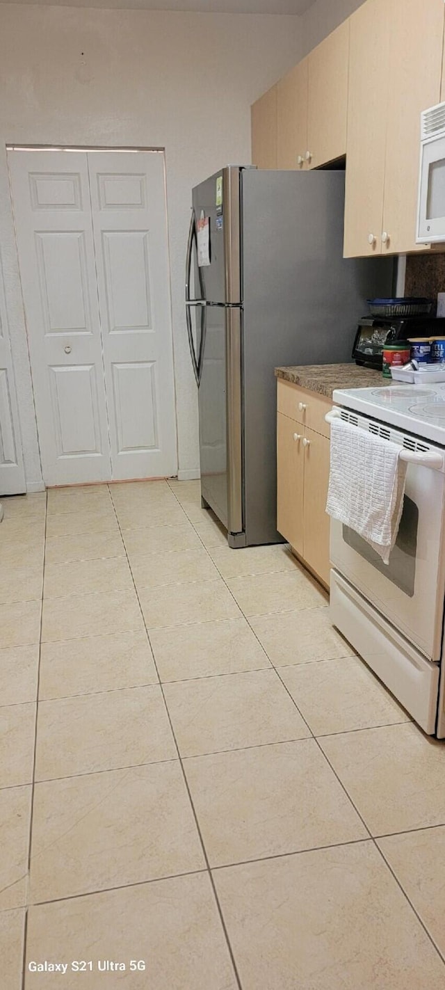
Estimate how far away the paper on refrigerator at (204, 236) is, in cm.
335.7
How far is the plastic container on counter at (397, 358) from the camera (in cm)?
257.2
